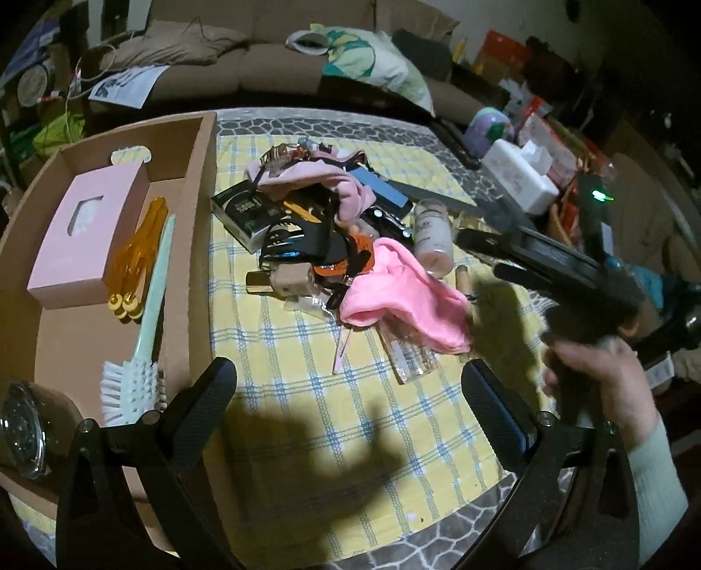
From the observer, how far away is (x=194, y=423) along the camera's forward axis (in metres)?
0.070

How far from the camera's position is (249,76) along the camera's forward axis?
2.262 feet

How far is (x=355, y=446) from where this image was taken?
0.186 m

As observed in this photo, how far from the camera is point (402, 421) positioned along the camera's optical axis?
206 millimetres

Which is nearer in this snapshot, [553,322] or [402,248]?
[553,322]

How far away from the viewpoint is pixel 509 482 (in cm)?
18.5

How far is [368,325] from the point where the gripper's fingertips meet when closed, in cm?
12.0

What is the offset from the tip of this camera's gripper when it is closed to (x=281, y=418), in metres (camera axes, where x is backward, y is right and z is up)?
(-0.053, -0.050, -0.069)

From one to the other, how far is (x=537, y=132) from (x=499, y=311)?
19.11 inches

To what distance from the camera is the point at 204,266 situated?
200 mm

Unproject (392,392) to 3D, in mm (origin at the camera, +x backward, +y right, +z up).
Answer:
(-219, 38, -95)

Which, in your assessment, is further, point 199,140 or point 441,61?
point 441,61

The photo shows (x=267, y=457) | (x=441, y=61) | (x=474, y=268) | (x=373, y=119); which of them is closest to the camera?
(x=267, y=457)

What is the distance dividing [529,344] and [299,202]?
13.49 inches

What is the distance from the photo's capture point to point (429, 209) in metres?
0.321

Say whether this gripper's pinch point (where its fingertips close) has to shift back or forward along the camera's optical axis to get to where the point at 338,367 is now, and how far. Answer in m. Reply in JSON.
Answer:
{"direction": "forward", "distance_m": 0.089}

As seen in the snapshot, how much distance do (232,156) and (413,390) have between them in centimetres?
37.0

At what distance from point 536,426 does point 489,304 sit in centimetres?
27.4

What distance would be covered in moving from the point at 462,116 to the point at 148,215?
54.08 inches

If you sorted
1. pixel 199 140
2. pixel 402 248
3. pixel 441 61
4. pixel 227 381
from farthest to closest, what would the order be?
pixel 441 61
pixel 402 248
pixel 199 140
pixel 227 381

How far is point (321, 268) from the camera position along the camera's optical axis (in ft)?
0.766

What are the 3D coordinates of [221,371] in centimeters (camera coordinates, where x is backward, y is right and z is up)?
(-9.4, -4.9, -3.5)

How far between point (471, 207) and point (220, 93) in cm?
88.5

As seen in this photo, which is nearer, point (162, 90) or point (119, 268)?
point (119, 268)

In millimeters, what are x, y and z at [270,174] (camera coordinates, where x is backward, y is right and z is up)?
(-272, -85, 118)

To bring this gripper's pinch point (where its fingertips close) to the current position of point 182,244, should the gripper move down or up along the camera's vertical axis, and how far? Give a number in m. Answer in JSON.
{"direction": "up", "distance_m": 0.057}

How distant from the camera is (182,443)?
61 millimetres
